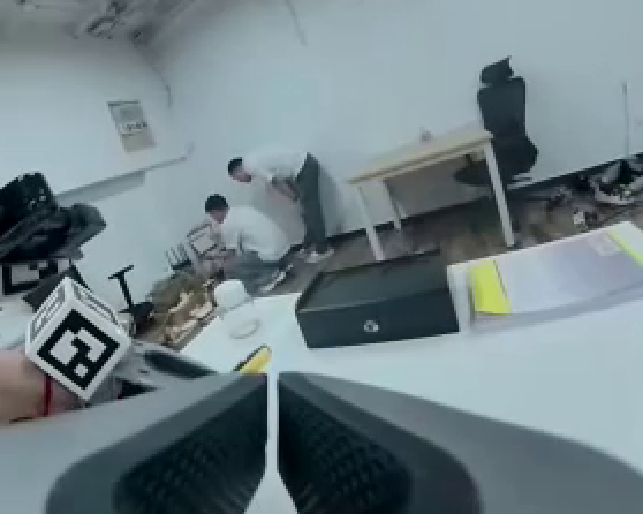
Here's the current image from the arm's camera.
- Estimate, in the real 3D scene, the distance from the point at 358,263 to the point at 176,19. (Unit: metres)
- 3.23 m.
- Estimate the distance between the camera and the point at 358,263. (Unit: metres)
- 2.88 m.
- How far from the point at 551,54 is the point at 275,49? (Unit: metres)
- 2.45 m.
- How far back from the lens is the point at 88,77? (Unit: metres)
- 2.56 m.
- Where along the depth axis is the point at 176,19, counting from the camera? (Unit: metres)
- 3.05 m.
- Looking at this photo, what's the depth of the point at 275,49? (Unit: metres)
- 2.94 m.
